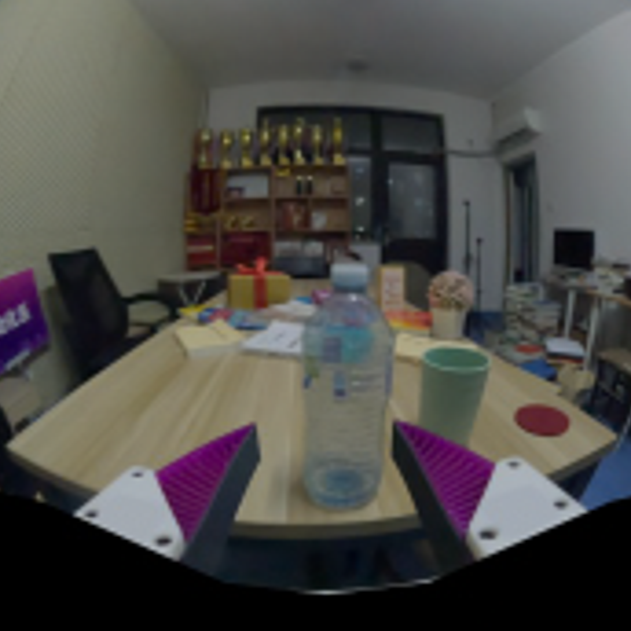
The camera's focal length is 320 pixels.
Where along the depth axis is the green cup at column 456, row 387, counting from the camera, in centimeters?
30.5 centimeters
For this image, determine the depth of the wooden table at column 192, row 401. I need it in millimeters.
447 millimeters
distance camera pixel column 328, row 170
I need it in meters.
3.072 meters
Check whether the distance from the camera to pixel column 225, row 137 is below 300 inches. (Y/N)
Y
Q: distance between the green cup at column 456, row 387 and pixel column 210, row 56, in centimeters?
328.9 centimeters
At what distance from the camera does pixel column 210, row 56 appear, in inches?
83.7 inches
